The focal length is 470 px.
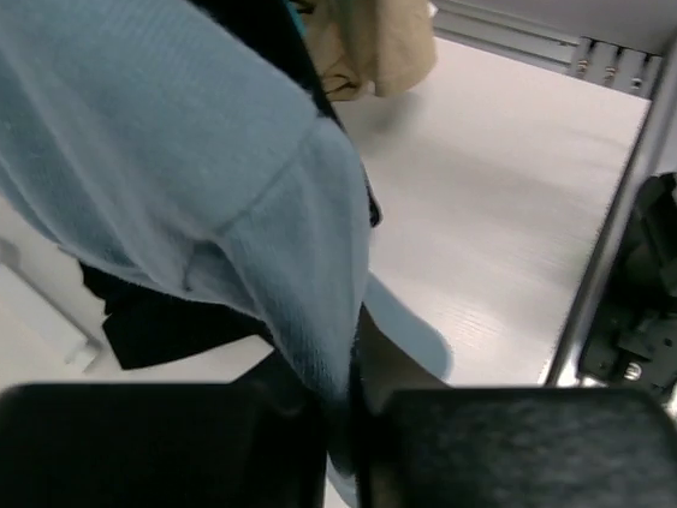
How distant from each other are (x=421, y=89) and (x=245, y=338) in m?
0.328

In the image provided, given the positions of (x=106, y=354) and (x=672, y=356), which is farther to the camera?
(x=106, y=354)

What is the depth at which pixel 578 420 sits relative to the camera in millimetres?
32

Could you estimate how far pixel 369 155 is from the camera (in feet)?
1.634

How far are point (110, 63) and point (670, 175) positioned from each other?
1.035 feet

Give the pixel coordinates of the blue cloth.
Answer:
(196,184)

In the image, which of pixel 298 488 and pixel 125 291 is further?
pixel 125 291

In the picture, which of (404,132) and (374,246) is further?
(404,132)

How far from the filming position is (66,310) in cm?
47.6

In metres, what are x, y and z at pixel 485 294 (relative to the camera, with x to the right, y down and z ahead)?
(0.133, 0.037, 0.424)

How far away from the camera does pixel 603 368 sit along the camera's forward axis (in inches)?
14.95

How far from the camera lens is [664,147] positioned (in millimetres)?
449

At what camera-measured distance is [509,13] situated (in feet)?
1.871

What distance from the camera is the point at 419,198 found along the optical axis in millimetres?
470

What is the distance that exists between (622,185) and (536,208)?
85mm

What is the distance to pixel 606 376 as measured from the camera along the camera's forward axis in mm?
377

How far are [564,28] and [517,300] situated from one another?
1.175 feet

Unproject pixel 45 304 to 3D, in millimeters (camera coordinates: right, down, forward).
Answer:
(-291, 50, 466)
